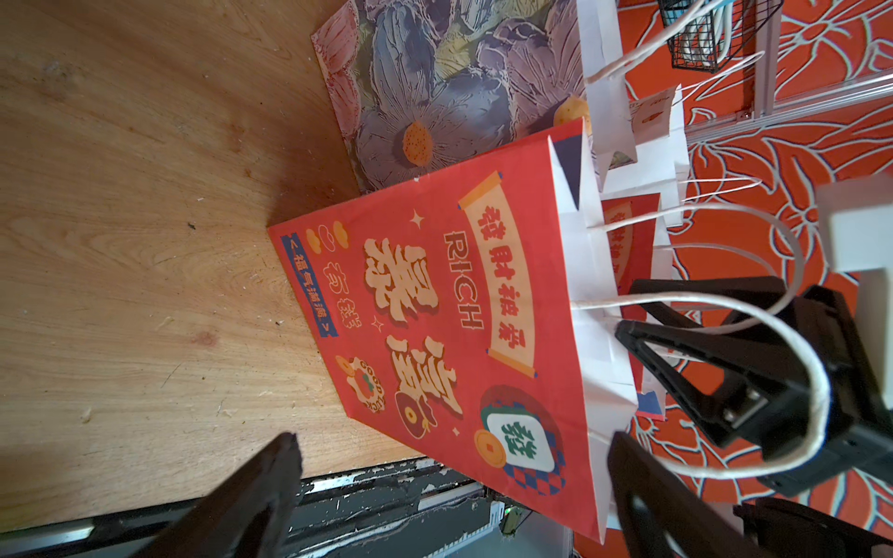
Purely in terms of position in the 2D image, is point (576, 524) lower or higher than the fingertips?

lower

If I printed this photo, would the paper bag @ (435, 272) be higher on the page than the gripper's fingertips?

yes

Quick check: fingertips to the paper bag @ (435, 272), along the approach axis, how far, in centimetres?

~10.9 cm

